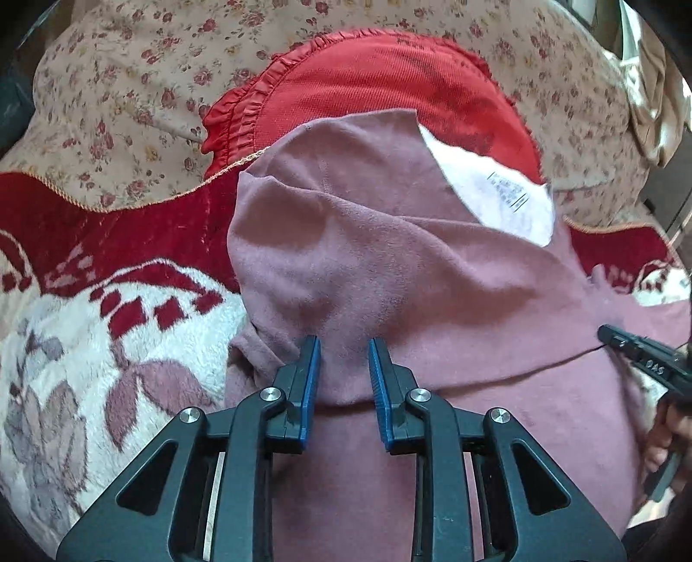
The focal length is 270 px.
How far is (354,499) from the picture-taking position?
9.1 cm

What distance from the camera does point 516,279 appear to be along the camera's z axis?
18.0cm

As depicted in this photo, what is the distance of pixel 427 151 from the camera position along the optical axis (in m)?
0.180

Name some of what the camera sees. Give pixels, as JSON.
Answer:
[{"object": "red-and-white blanket", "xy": [108, 311]}]

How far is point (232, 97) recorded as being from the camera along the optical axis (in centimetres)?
22.0

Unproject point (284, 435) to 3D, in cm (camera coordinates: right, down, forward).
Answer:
(-1.7, 4.3, 6.6)

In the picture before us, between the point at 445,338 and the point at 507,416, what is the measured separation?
8.5 cm

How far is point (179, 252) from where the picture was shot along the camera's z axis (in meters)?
0.184

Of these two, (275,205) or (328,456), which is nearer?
(328,456)

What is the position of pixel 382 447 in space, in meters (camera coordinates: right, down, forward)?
(0.019, 0.078, 0.108)

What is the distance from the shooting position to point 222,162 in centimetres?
23.0

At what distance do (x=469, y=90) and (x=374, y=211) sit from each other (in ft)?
0.649

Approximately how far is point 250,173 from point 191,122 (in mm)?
198

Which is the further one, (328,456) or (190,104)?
(190,104)

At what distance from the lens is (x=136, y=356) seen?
0.401 ft

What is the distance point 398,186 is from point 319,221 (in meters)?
0.065

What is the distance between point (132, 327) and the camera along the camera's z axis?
0.436 feet
